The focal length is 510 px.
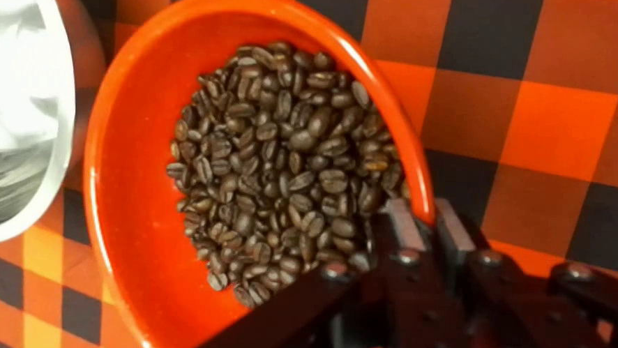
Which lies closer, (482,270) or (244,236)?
(482,270)

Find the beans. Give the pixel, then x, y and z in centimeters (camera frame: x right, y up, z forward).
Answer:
[280, 163], at (-1.2, 0.4, 21.4)

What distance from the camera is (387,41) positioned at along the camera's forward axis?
268 millimetres

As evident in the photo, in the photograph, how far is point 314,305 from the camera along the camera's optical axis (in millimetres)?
107

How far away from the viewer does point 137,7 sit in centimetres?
32.9

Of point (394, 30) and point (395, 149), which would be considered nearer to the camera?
point (395, 149)

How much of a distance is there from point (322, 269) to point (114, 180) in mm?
142

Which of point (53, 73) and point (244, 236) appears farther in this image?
point (53, 73)

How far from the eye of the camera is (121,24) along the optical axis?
13.30 inches

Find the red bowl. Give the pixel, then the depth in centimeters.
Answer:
(137, 197), 24.2 centimeters

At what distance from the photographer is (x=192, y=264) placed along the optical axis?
248 millimetres

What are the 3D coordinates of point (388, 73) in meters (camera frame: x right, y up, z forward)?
(0.042, 0.053, 0.271)

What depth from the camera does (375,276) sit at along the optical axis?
0.420 feet

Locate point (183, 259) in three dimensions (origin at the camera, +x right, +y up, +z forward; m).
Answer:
(-0.060, -0.041, 0.247)

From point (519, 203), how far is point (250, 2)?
0.168 meters

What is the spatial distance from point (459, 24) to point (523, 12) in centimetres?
3.0

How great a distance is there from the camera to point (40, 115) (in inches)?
14.24

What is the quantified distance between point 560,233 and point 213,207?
0.170 meters

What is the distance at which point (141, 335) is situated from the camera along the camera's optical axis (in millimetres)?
221
